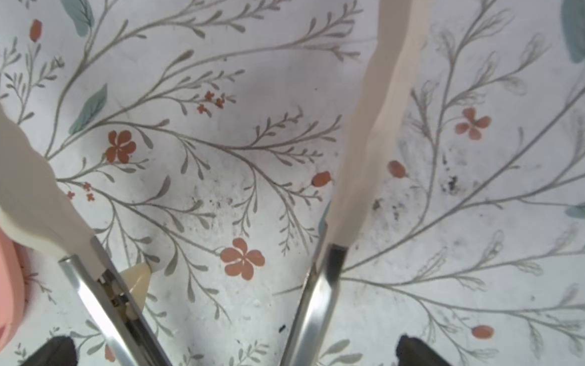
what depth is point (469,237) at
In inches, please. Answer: Looks like 6.0 in.
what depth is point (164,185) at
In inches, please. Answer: Looks like 5.9 in.
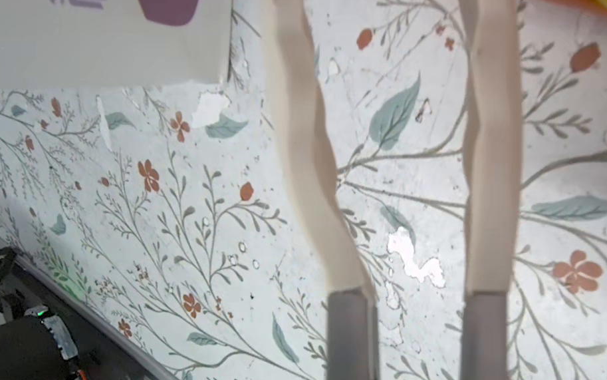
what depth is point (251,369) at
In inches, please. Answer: Looks like 10.8 in.
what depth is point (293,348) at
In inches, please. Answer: Looks like 9.6 in.
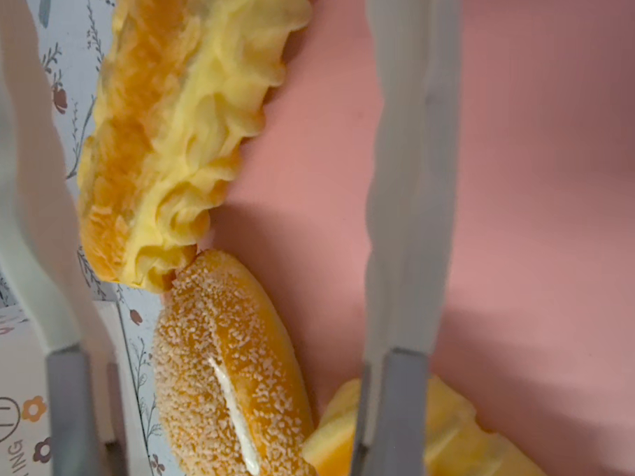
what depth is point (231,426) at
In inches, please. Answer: Looks like 6.5 in.
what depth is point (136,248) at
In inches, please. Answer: Looks like 7.0 in.
